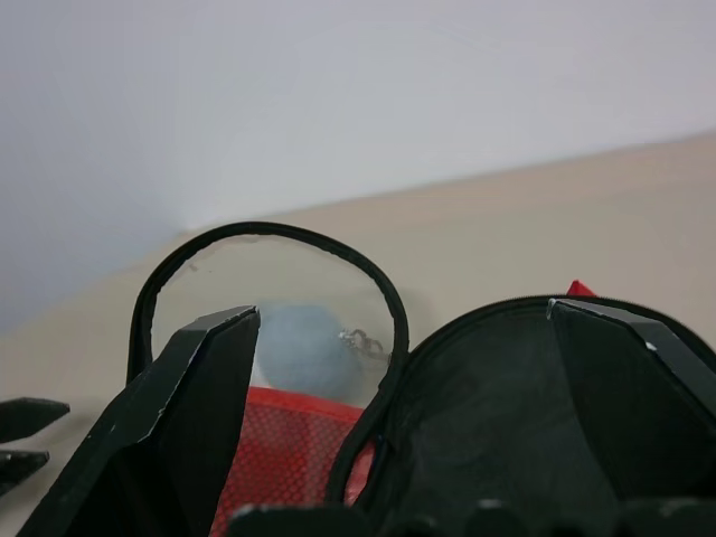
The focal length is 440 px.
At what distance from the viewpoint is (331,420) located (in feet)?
0.745

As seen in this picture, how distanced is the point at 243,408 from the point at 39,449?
34.2cm

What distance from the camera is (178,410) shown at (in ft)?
0.204

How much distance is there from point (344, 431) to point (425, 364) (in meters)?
0.066

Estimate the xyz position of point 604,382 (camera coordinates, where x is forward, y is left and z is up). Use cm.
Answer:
(8.0, -4.6, -2.1)

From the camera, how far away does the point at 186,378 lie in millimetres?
66

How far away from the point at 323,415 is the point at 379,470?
3.9 cm

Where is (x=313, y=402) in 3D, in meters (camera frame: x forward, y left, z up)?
(0.234, 0.020, -0.071)

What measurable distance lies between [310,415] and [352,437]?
1.00 inches

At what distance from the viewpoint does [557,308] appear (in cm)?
9.9

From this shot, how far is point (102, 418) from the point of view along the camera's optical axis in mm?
61

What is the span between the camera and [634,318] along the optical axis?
7.9 cm

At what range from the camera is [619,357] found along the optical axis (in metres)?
0.076

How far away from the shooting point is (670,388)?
6.4cm

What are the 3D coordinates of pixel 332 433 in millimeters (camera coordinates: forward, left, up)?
(222, 10, -84)

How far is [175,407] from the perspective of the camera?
6.2 centimetres

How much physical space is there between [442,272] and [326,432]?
212mm
